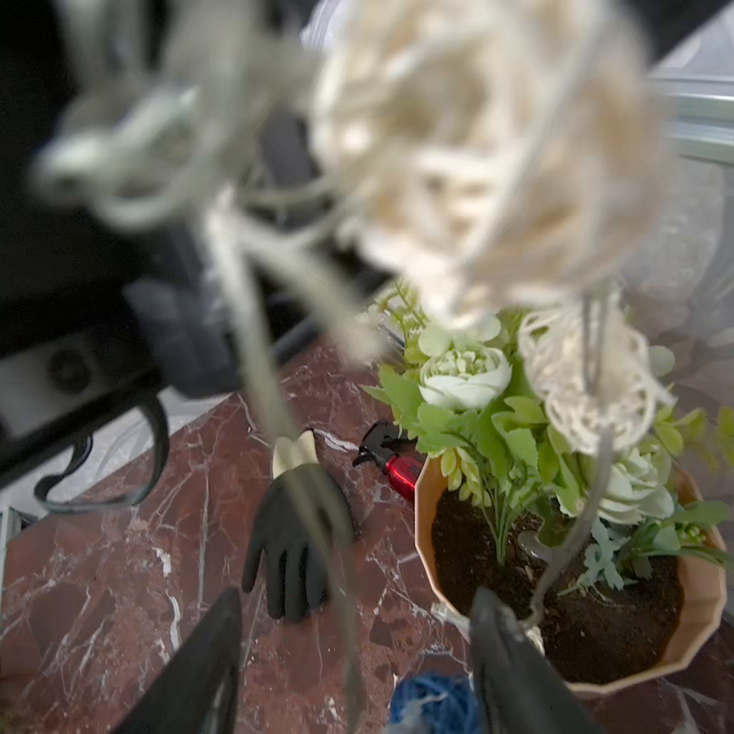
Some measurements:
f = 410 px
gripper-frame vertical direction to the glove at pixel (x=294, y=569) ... down
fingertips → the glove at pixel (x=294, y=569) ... 44 cm
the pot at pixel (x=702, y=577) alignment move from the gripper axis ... 23 cm to the right and 15 cm down
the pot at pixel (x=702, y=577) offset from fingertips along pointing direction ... 12 cm
